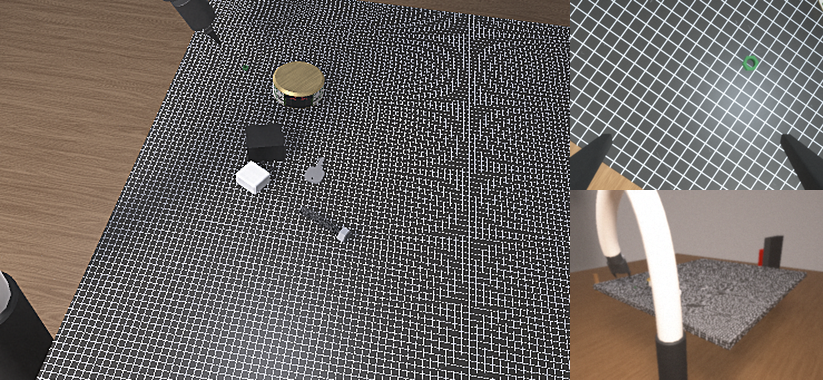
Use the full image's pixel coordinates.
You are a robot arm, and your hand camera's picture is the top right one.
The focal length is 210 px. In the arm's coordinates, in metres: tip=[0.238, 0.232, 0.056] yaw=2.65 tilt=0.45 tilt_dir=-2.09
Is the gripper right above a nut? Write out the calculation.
Nut: at (753, 60)
Where the gripper would land: (697, 121)
Offset right in the picture ≈ 0.039 m
Offset up in the picture ≈ 0.044 m
Picture right, in the arm's axes = (cos(yaw), sin(yaw)) = (cos(2.65), sin(2.65)) = (-0.882, 0.472)
Picture up, in the arm's axes = (-sin(yaw), cos(yaw)) = (-0.472, -0.882)
Move = offset right × picture right + offset up × picture up = 0.039 × (-0.882, 0.472) + 0.044 × (-0.472, -0.882) = (-0.055, -0.020) m
New position = tip + move = (0.238, 0.232) + (-0.055, -0.020) = (0.183, 0.212) m
Length of the move = √((-0.055)² + (-0.020)²) = 0.059 m
Lined up (within 0.02 m)? 0.059 ≥ 0.02, so no
